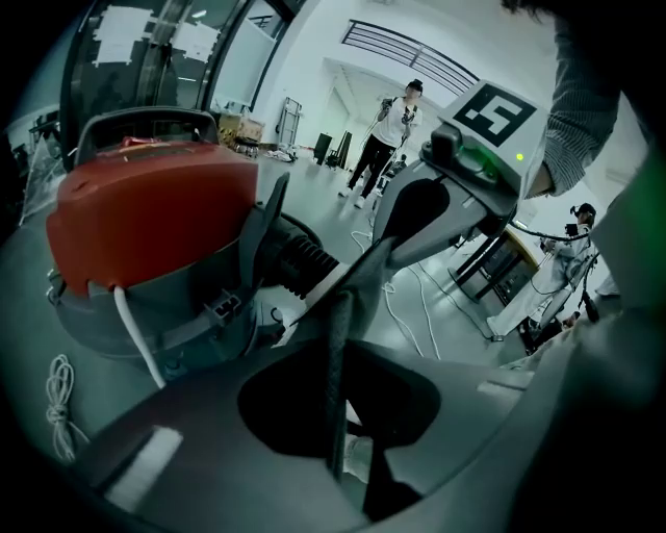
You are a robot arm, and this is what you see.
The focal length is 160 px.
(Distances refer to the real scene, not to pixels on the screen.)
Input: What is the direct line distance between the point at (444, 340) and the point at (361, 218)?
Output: 129.2 cm
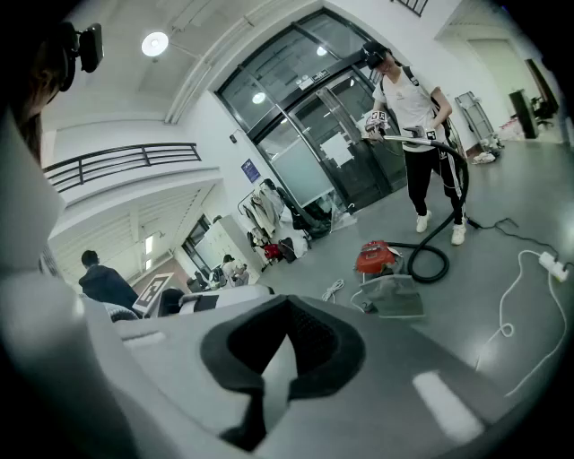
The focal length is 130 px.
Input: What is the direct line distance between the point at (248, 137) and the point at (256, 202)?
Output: 161.3 cm
